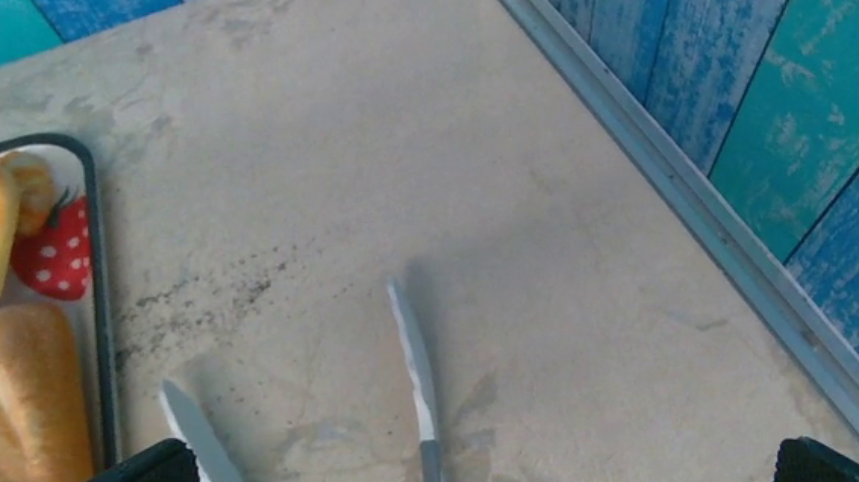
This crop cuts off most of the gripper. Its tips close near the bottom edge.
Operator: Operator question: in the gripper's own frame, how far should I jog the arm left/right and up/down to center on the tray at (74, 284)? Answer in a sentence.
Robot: In the gripper's frame, pointing the fingers straight at the tray at (74, 284) calls for a shift of 24.0 centimeters left and 9.4 centimeters down.
